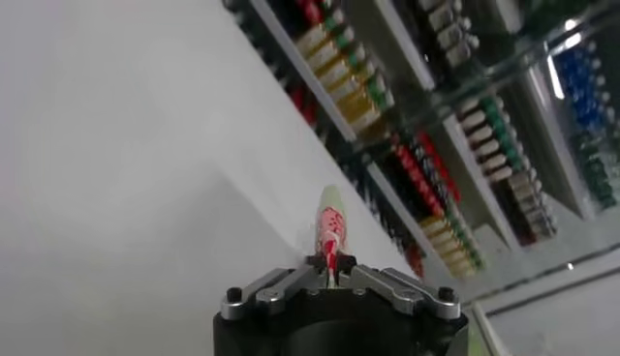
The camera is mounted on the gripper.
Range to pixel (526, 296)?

Approx. 246.0 centimetres

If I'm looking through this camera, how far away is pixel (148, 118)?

Approx. 23.4 centimetres

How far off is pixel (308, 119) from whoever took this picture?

Approx. 130.4 centimetres

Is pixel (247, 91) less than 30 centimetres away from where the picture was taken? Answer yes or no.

No

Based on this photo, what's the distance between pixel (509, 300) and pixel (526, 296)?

Approx. 12.7 centimetres

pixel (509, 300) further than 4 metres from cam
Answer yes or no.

No

